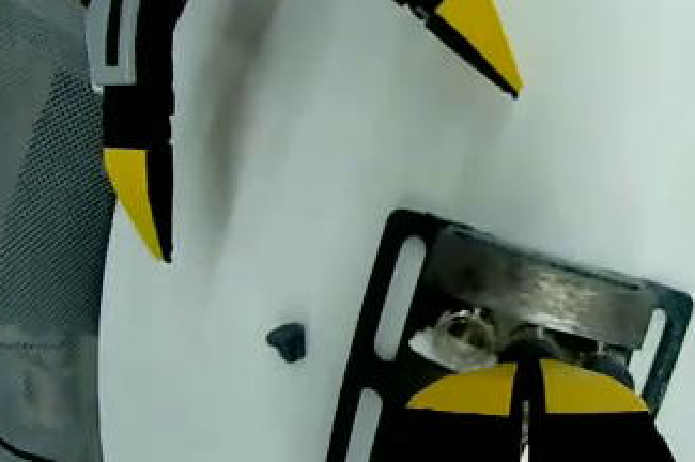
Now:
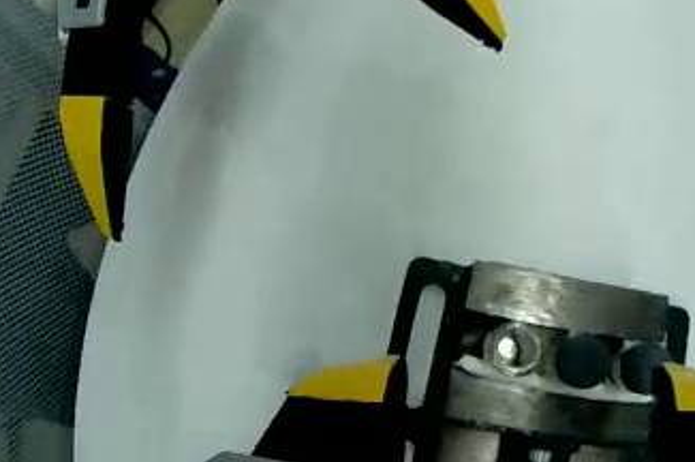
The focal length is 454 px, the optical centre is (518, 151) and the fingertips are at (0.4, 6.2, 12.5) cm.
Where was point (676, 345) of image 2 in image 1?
[673, 334]
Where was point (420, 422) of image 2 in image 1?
[388, 376]
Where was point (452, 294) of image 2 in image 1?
[429, 252]
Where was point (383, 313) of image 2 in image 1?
[365, 260]
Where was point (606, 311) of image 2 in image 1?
[576, 308]
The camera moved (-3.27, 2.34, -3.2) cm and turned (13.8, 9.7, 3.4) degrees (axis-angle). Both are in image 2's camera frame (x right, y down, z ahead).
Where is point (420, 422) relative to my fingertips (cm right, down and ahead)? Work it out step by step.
Same point in image 1: (388, 376)
Lens distortion: large, but it has little effect on this depth
Corrected for the turn = (388, 376) rotated by (-13.8, -9.7, -3.4) degrees = (287, 571)
Parallax in y = 571 - 422 = 149 px
Pixels from centre = 571 - 151 = 420 px
Depth = (focal length × move down - pixels from centre × move ahead) / parallax = (454 × 2.34 - 420 × (-3.2)) / 149 = (1062.36 - (-1344)) / 149 = 2406.36 / 149 = 16.2 cm
Right of the camera ≈ -4.1 cm
Down from the camera ≈ 11.3 cm
Offset = (right, down, depth) - fingertips = (-4.1, 11.3, 16.2) - (0.4, 6.2, 12.5) = (-4.5, 5.1, 3.7) cm
Between the fingers? no
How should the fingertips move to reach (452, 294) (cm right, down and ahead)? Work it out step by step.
Same point in image 1: (429, 252)
Lens distortion: small
Corrected for the turn = (429, 252) rotated by (-13.8, -9.7, -3.4) degrees = (343, 394)
Parallax in x = 343 - 452 = -109 px
Pixels from centre = 343 - 518 = -175 px
Depth = (focal length × move right - pixels from centre × move ahead) / parallax = (454 × (-3.27) - (-175) × (-3.2)) / (-109) = (-1484.58 - 560) / (-109) = -2044.58 / (-109) = 18.8 cm
Right of the camera ≈ -2.8 cm
Down from the camera ≈ 6.1 cm
Offset = (right, down, depth) - fingertips = (-2.8, 6.1, 18.8) - (0.4, 6.2, 12.5) = (-3.2, -0.1, 6.3) cm
Between the fingers? no
